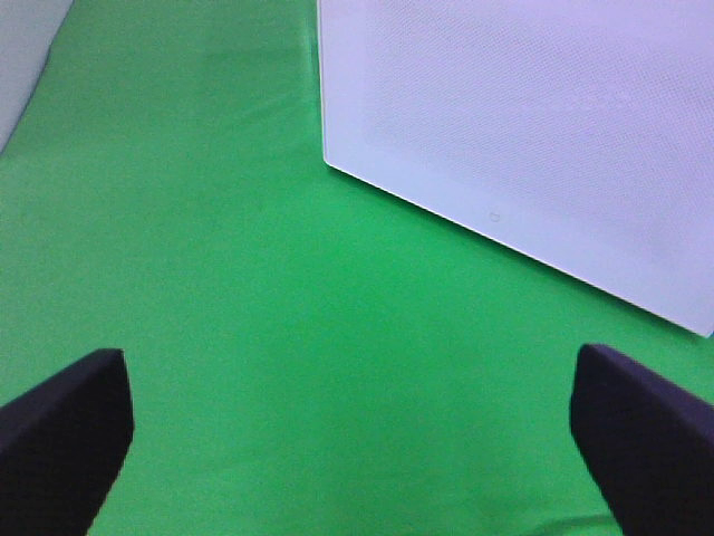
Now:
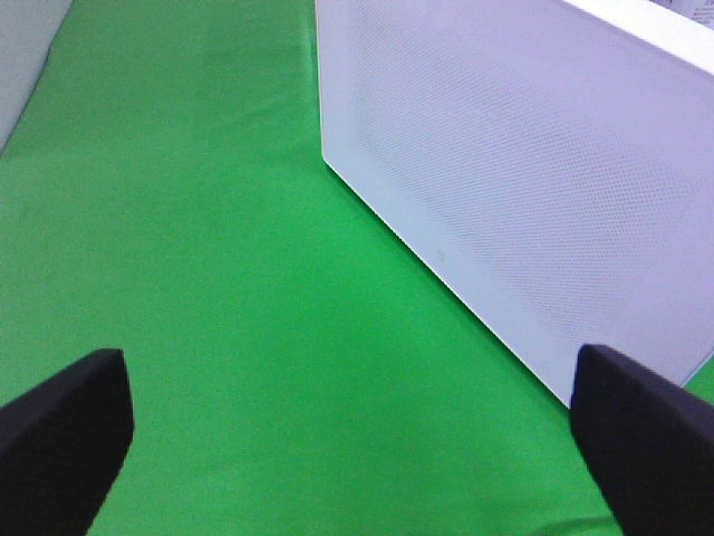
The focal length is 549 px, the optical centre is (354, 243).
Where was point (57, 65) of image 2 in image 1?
[57, 65]
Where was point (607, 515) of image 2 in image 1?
[608, 514]
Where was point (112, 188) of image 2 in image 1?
[112, 187]
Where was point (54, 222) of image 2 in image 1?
[54, 222]
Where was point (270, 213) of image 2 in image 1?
[270, 212]
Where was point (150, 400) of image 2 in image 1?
[149, 399]
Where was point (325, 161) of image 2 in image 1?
[325, 161]
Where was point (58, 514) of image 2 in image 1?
on the gripper
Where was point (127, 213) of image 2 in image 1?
[127, 213]
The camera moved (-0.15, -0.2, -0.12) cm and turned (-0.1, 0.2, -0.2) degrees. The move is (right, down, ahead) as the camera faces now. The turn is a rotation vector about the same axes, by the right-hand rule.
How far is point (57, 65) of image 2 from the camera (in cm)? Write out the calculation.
In image 1: (57, 65)
Lens distortion: small
With the camera's turn undone = (57, 65) rotated by (0.1, -0.2, 0.2) degrees = (55, 63)
Parallax in x = 55 - 57 = -2 px, too small to triangulate
Estimated depth: about 65.8 cm
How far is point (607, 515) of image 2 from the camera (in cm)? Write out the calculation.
In image 1: (608, 514)
Lens distortion: small
With the camera's turn undone = (608, 514) rotated by (0.1, -0.2, 0.2) degrees = (605, 513)
Parallax in x = 605 - 607 = -2 px, too small to triangulate
Estimated depth: about 32.8 cm
